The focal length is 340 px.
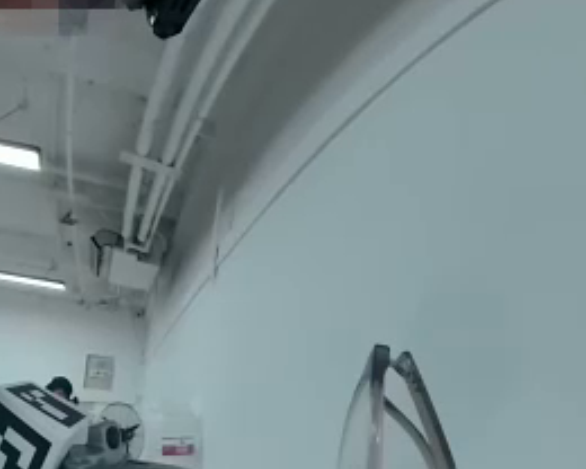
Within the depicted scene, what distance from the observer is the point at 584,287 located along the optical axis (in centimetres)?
35.1

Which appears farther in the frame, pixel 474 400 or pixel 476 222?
pixel 476 222

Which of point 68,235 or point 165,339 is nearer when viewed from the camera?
point 165,339

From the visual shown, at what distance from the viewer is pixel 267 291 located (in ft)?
4.11

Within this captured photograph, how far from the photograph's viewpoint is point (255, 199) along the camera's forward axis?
1663 millimetres

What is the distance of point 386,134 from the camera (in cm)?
90.1

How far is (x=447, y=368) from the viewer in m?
0.49

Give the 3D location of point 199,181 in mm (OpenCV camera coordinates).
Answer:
(-840, -493, 3263)

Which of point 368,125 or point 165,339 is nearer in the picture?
point 368,125

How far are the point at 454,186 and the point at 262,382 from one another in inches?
33.69

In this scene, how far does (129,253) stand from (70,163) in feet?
3.63

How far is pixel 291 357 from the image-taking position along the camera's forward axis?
3.154ft

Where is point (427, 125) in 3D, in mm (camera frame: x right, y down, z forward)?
(291, -262, 770)

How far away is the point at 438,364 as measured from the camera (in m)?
0.51

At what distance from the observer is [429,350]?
0.54 metres

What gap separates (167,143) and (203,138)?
3.771 feet

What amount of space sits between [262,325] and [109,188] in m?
2.73
